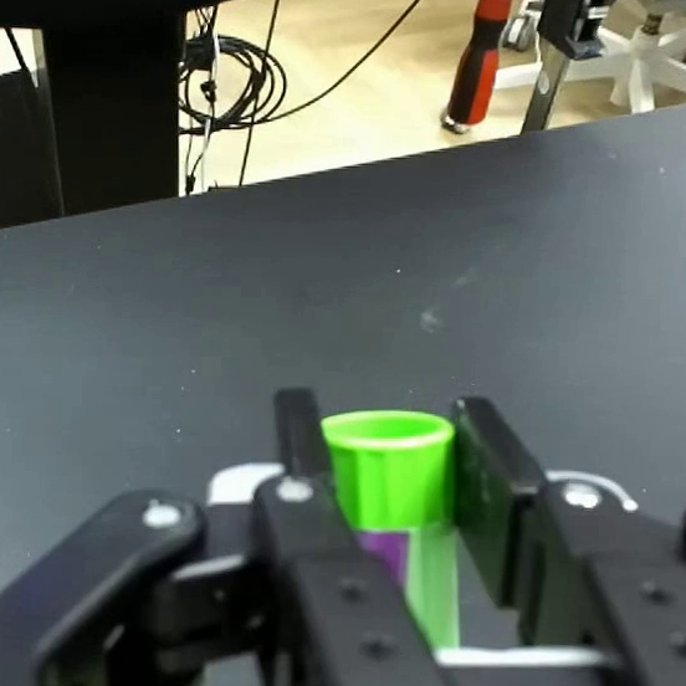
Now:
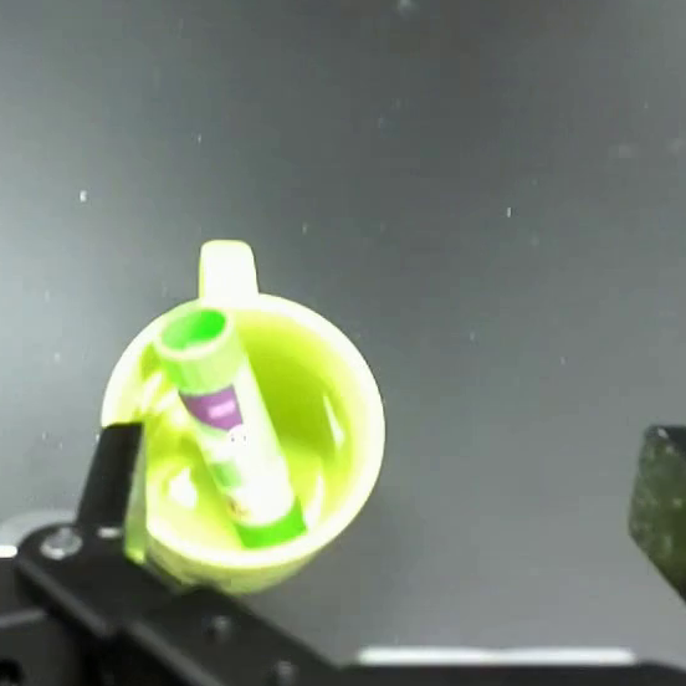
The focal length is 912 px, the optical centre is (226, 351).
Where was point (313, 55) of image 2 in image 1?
[353, 387]
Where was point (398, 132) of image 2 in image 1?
hidden
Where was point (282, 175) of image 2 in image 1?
hidden
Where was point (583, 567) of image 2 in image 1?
out of view
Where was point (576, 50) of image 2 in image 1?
[625, 343]
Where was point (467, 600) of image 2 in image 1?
out of view
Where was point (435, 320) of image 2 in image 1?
hidden
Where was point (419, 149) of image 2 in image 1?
hidden
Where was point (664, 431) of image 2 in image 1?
on the gripper
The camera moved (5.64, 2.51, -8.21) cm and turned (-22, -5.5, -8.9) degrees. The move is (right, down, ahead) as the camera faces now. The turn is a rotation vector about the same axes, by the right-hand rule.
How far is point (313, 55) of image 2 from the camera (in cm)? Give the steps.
Same point in image 1: (353, 387)
Lens distortion: small
With the camera's turn undone = (353, 387) rotated by (22, 5.5, 8.9) degrees = (476, 51)
Parallax in x = 476 - 313 = 163 px
Pixels from centre = 476 - 226 = 250 px
Depth = (focal length × move right - pixels from centre × move ahead) / parallax = (912 × 5.64 - 250 × (-8.21)) / 163 = (5143.68 - (-2052.5)) / 163 = 7196.18 / 163 = 44.1 cm
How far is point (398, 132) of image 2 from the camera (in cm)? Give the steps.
Same point in image 1: hidden, so can't triangulate
Estimated depth ≈ 42.9 cm
